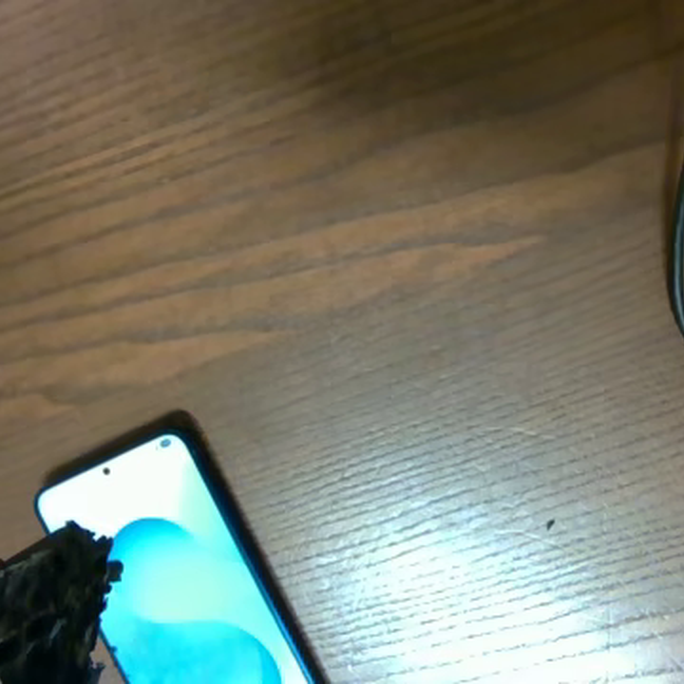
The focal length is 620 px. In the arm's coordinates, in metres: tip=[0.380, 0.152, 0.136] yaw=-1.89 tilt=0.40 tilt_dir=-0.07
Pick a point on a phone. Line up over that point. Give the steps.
Phone: at (198, 626)
Spot straight below the gripper: (425, 413)
Error right in the image ~ -0.090 m
Error up in the image ~ -0.089 m
Image right, in the arm's axes = (cos(yaw), sin(yaw)) = (cos(-1.89), sin(-1.89)) = (-0.314, -0.949)
Image up, in the arm's axes = (-sin(yaw), cos(yaw)) = (0.949, -0.314)
Move = error right * image right + error up * image up = -0.090 * (-0.314, -0.949) + (-0.089) * (0.949, -0.314) = (-0.056, 0.113) m
New position = tip + move = (0.380, 0.152) + (-0.056, 0.113) = (0.324, 0.265) m
Distance to move = sqrt((-0.056)**2 + 0.113**2) = 0.126 m
Already lined up (within 0.02 m)? 0.126 >= 0.02, so no
